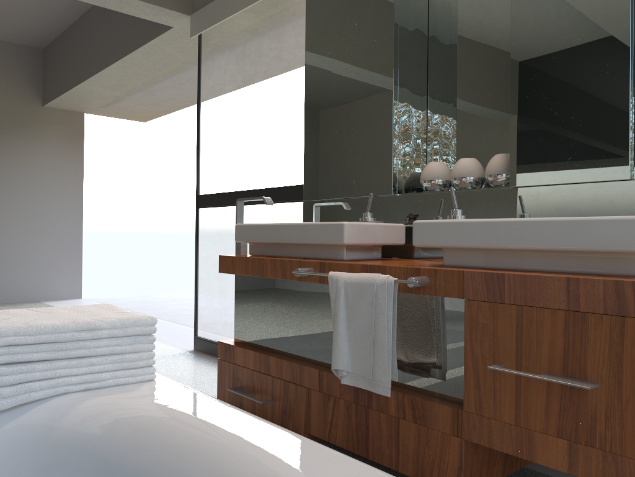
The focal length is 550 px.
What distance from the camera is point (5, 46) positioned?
6304 millimetres

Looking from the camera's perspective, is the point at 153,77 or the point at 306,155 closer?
the point at 306,155

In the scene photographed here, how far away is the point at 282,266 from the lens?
2.21 meters

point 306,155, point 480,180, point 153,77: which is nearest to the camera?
point 480,180

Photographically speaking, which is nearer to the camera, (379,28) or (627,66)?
(627,66)

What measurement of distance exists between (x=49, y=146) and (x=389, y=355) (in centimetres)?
619

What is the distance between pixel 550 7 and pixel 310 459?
1.74 meters

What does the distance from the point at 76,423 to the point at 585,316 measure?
1125 millimetres

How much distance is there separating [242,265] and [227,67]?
7.93m

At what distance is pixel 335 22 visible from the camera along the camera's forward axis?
2.65 metres

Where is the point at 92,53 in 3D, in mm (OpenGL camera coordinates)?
(-2159, 1725, -5282)

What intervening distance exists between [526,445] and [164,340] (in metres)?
3.25

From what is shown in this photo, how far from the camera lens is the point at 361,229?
6.85 feet

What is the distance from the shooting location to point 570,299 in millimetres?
1345

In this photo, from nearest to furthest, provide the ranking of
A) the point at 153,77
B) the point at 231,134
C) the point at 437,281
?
the point at 437,281, the point at 153,77, the point at 231,134

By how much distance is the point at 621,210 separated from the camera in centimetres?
169

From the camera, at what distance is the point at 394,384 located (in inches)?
71.8

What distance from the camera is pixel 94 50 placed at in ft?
17.2

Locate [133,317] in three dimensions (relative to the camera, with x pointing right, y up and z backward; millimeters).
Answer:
(-364, -166, -1086)

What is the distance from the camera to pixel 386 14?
2407 millimetres

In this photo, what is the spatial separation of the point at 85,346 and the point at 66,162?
639 cm

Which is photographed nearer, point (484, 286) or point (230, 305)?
point (484, 286)

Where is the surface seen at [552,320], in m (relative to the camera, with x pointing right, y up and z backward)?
(0.59, -0.22, -1.38)
